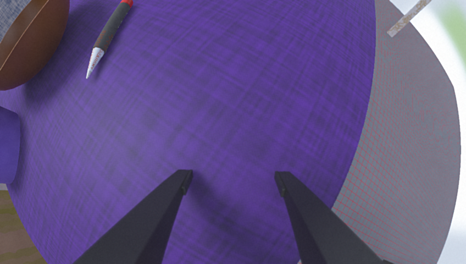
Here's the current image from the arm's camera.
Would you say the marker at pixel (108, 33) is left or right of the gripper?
Left.
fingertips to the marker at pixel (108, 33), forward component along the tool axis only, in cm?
4.1 cm.
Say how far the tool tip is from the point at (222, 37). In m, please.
0.104 m.
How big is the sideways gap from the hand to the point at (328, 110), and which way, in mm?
73 mm right.
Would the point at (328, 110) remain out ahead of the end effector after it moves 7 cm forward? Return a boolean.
False
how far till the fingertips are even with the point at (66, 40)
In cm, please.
5.7 cm.
